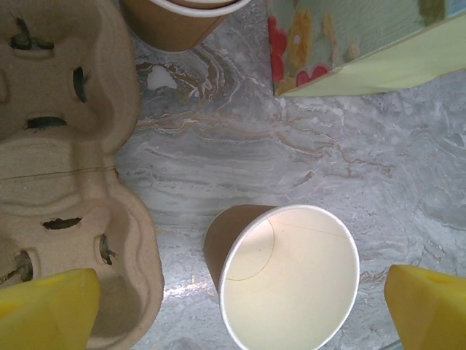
Tapping the brown cardboard cup carrier at pixel (63, 123) on its left side as the camera sees it: will that move the brown cardboard cup carrier at pixel (63, 123) away from the paper cup at pixel (284, 264)?
A: yes
B: no
Answer:
B
If a marble started at the brown cardboard cup carrier at pixel (63, 123) and rolled straight toward the right edge of the photo, would it cross the photo's centre line?
A: no
B: yes
Answer:
B
